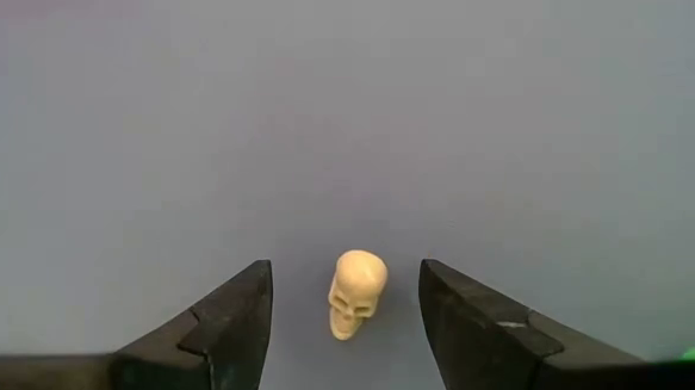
In the gripper's frame, the cream skull sits relative to its pointing line, up or down, at 0.004 metres up.
Laterally, the cream skull lies away from the gripper tips by 0.002 metres right.
